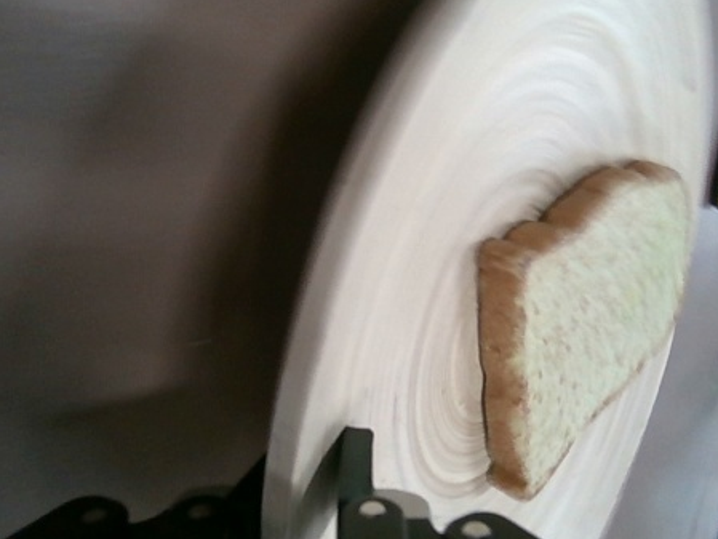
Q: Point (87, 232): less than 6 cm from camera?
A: no
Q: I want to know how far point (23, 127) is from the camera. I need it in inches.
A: Depth: 4.2 in.
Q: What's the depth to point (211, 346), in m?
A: Maybe 0.152 m.
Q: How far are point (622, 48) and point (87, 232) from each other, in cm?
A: About 19.2 cm apart.
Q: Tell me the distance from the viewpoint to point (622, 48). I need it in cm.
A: Somewhere near 21.9 cm.
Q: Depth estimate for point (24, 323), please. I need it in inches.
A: It's roughly 4.5 in from the lens.
